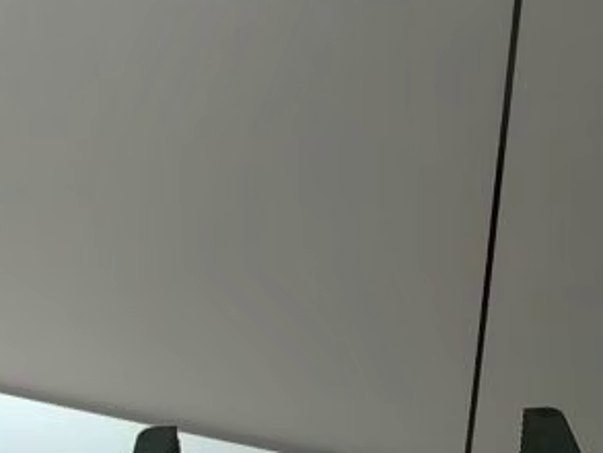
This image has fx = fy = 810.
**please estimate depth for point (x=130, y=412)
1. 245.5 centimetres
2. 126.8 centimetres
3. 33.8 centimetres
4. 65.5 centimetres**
4

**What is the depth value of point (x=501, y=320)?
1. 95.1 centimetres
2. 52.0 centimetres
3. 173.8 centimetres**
2

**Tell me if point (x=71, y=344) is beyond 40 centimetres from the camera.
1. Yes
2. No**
1

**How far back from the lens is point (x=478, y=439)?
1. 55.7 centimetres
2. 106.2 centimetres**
1

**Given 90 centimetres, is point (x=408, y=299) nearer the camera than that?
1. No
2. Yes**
2

